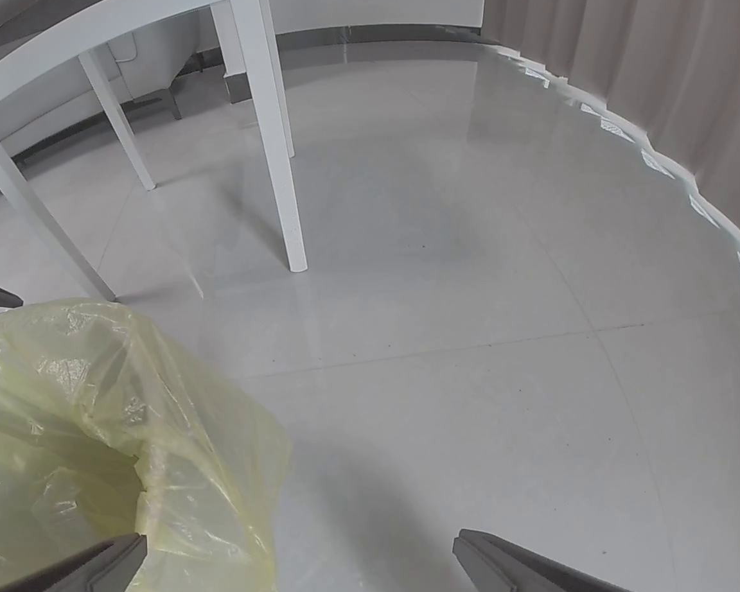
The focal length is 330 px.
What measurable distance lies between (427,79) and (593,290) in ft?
3.243

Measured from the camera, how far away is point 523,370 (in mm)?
406

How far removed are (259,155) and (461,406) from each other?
0.693 metres

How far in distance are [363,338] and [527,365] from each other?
0.694ft

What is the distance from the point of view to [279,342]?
1.361 feet

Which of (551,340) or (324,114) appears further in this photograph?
(324,114)

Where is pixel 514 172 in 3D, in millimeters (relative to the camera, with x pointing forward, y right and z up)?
(715, 313, 270)

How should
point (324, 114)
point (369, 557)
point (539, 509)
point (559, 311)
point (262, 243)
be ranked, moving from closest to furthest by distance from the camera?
point (369, 557), point (539, 509), point (559, 311), point (262, 243), point (324, 114)

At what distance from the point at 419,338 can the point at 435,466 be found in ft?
0.526

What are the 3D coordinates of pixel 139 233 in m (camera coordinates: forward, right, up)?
(0.575, -0.449, 0.147)

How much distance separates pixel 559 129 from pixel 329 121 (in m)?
0.659

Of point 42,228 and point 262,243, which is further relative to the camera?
point 262,243

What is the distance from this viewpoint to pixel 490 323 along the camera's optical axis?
17.69 inches

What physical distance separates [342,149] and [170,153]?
0.479 metres

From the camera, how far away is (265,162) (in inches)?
28.45

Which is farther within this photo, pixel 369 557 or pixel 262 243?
pixel 262 243

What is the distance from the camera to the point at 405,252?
529mm

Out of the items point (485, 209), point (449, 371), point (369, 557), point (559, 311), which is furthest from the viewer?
point (485, 209)

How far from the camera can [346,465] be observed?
0.320 meters

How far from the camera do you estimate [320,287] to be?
0.478 metres

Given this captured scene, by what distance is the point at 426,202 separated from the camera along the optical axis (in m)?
0.618

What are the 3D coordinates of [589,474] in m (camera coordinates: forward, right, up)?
(0.324, 0.265, -0.185)

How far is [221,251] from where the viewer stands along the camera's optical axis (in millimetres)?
528
